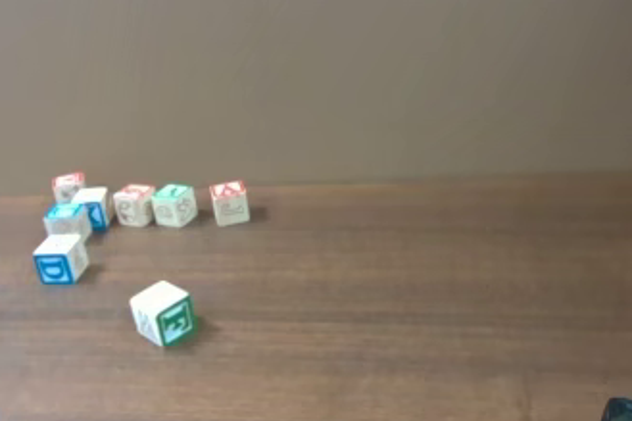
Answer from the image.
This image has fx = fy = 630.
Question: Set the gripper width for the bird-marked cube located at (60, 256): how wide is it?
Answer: 40 millimetres

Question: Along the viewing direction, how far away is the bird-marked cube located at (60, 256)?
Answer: 502 millimetres

